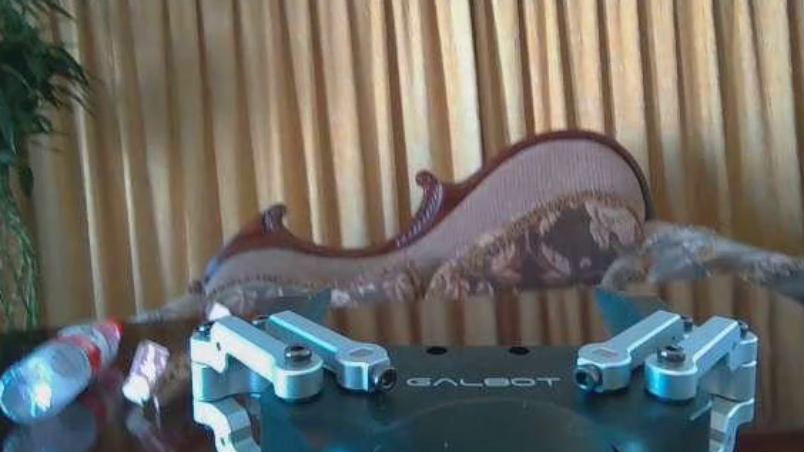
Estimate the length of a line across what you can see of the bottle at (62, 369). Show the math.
True size ≈ 6.2 cm
Edges: (44, 344), (79, 392)
Apparent size = sqrt((79 - 44)^2 + (392 - 344)^2) = 59 px
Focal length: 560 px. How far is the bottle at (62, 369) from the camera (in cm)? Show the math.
Depth = focal length * true size / apparent size = 560 * 6.2 / 59 = 58.8 cm
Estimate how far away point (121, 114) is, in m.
2.598
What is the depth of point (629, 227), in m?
1.762
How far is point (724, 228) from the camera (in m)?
2.558
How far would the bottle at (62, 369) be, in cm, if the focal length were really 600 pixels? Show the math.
Depth = focal length * true size / apparent size = 600 * 6.2 / 59 = 63.1 cm
